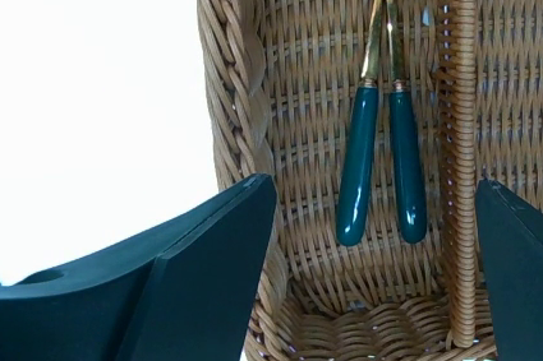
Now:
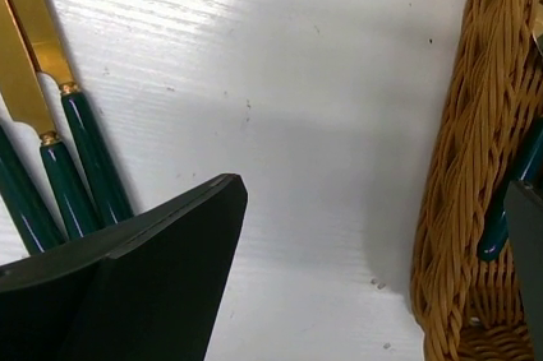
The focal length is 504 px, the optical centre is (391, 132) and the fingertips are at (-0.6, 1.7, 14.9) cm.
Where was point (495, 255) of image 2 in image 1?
[356, 238]
